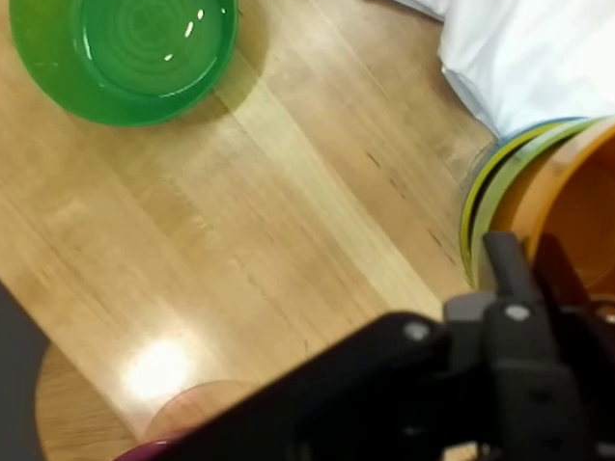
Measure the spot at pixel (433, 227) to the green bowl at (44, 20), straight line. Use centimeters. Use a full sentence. The 3D distance between the spot at pixel (433, 227) and the green bowl at (44, 20) comes to 24.7 centimeters.
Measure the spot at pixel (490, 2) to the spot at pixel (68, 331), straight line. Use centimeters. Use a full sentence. The 3D distance between the spot at pixel (490, 2) and the spot at pixel (68, 331) comes to 32.3 centimeters.
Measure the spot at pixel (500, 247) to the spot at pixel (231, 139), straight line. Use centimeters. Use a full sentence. The 3D distance between the spot at pixel (500, 247) and the spot at pixel (231, 139) comes to 29.6 centimeters.
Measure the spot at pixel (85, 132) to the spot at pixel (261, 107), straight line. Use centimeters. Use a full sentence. The 3D distance between the spot at pixel (85, 132) and the spot at pixel (261, 107) comes to 10.7 centimeters.
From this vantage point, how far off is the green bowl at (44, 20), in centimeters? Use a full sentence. From where the picture was taken, the green bowl at (44, 20) is about 41.0 centimeters away.
